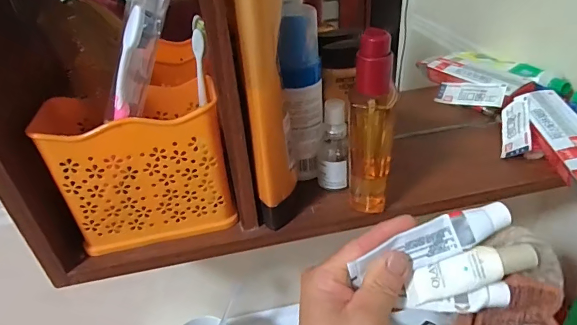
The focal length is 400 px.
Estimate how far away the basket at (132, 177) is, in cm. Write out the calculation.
Endpoints: (25, 133), (216, 100)
True span ≈ 16.4 cm
Apparent span = √((216 − 25)² + (133 − 100)²) = 194 px
Distance from the camera = focal length × true span ÷ apparent span = 400 × 16.4 ÷ 194 = 33.8 cm
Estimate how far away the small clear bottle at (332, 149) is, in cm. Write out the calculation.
Endpoints: (333, 98), (331, 190)
True span ≈ 8.5 cm
Apparent span = √((333 − 331)² + (190 − 98)²) = 92 px
Distance from the camera = focal length × true span ÷ apparent span = 400 × 8.5 ÷ 92 = 37.0 cm
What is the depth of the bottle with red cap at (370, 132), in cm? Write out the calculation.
Endpoints: (374, 27), (372, 213)
True span ≈ 15.1 cm
Apparent span = √((374 − 372)² + (213 − 27)²) = 186 px
Distance from the camera = focal length × true span ÷ apparent span = 400 × 15.1 ÷ 186 = 32.5 cm
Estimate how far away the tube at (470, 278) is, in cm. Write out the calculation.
Endpoints: (405, 296), (534, 248)
True span ≈ 9.3 cm
Apparent span = √((534 − 405)² + (296 − 248)²) = 138 px
Distance from the camera = focal length × true span ÷ apparent span = 400 × 9.3 ÷ 138 = 27.0 cm
